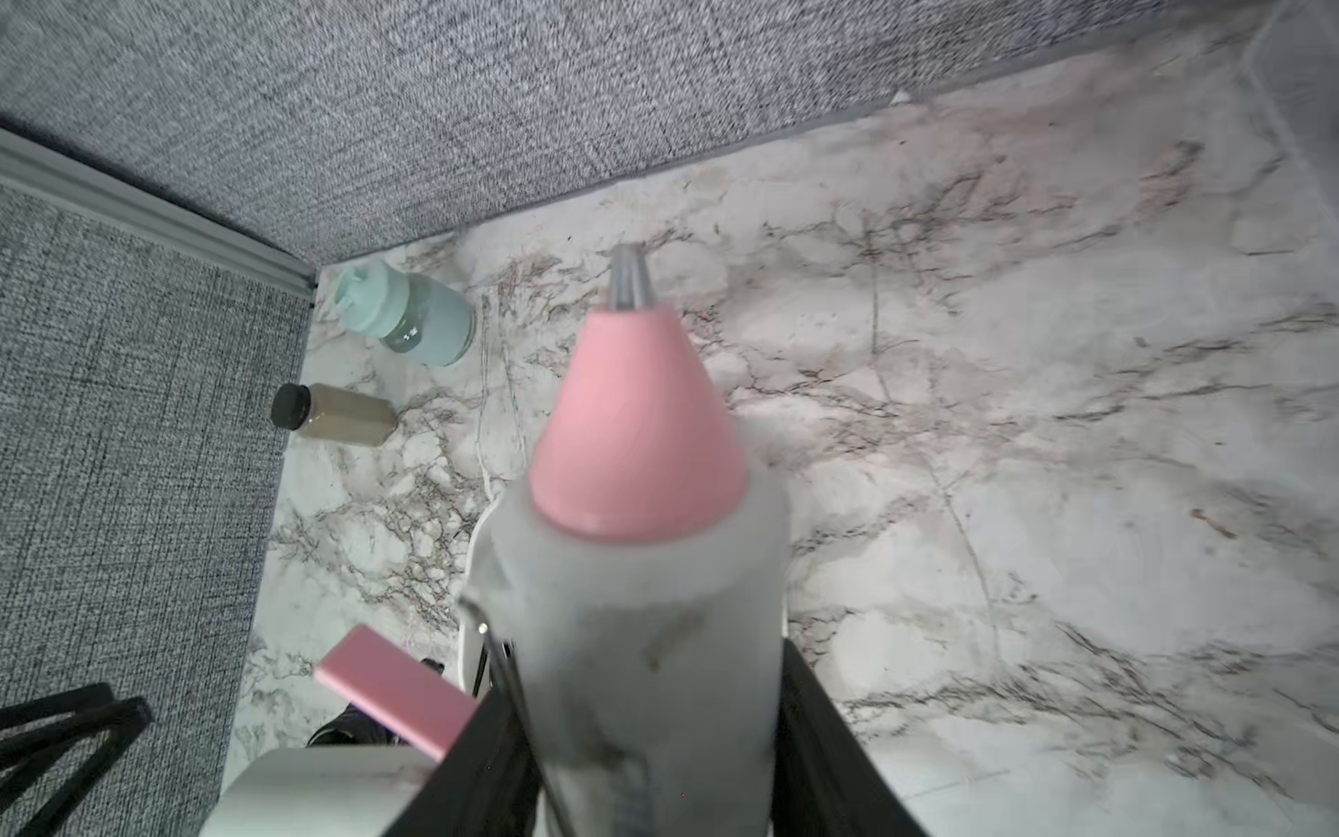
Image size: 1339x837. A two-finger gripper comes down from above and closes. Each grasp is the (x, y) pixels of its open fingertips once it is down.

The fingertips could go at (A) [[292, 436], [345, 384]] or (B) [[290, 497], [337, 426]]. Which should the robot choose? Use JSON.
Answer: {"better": "A", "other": "slips"}

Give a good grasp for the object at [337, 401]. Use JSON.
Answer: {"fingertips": [[310, 444], [328, 376]]}

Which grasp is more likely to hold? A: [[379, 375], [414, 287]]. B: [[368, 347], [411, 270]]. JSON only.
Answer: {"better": "B", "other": "slips"}

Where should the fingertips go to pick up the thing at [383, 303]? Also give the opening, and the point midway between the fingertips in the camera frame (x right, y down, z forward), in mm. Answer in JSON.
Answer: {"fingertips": [[365, 348], [402, 257]], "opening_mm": 88, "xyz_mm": [-255, -92, 444]}

